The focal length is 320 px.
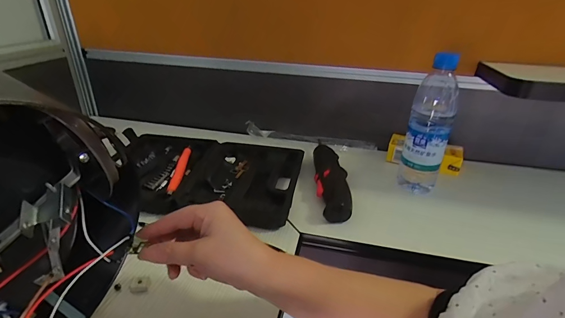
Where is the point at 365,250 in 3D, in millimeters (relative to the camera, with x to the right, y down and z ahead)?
(114, 126, 441)

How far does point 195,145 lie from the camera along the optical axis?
637mm

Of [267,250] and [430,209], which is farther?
[430,209]

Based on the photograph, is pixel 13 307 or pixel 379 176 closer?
pixel 13 307

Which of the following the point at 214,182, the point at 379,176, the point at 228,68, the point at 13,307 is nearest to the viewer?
the point at 13,307

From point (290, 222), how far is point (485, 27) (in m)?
0.368

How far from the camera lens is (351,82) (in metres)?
0.634

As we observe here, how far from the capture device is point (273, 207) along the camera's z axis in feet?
1.559

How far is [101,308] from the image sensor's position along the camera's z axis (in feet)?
1.118

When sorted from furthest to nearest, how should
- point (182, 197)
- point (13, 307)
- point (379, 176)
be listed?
point (379, 176) > point (182, 197) > point (13, 307)

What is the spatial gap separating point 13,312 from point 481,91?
706 millimetres

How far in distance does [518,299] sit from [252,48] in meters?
0.766

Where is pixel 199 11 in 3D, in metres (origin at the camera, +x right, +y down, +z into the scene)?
(-0.211, -0.376, 0.817)

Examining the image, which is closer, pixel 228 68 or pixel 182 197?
pixel 182 197

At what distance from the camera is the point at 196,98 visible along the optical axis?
76.5cm

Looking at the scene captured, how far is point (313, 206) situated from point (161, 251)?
264mm

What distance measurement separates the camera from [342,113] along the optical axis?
704 mm

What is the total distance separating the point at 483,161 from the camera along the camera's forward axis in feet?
2.094

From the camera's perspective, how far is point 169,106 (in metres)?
0.791

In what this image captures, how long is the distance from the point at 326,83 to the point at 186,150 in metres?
0.306

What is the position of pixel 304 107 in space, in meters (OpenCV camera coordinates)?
(0.049, -0.116, 0.715)

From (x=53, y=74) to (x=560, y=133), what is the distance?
1035 mm

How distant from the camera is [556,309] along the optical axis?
0.206 meters
